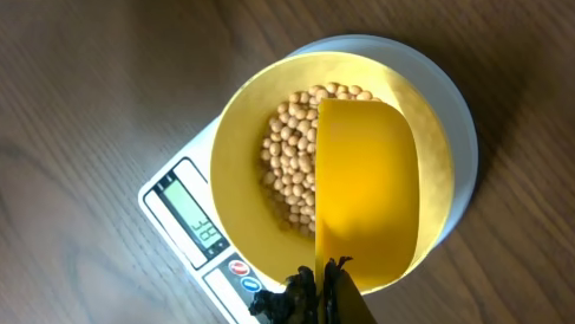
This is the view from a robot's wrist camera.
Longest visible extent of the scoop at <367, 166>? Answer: Approximately 6.2 centimeters.
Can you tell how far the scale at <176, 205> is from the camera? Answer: Approximately 27.3 centimeters.
